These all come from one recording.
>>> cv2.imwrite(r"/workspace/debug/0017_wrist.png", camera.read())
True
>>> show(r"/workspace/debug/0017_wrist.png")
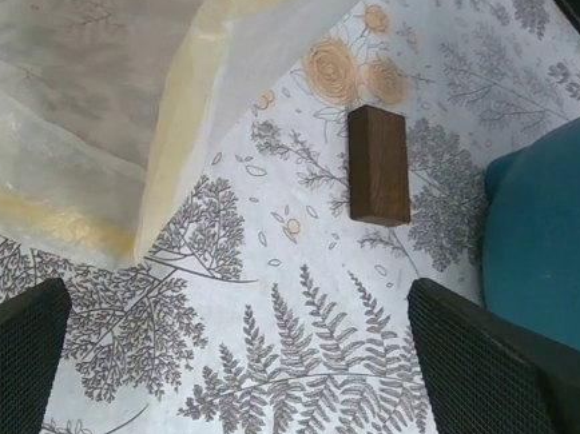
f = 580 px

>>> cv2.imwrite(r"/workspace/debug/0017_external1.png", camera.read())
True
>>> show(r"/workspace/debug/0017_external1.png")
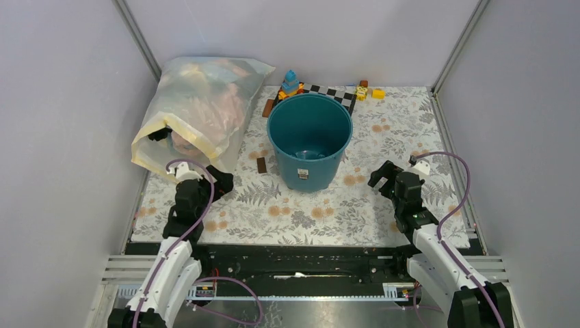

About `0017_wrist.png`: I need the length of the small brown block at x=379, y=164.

Around 6.2 cm.

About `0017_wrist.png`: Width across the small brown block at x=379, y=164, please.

Around 3.2 cm.

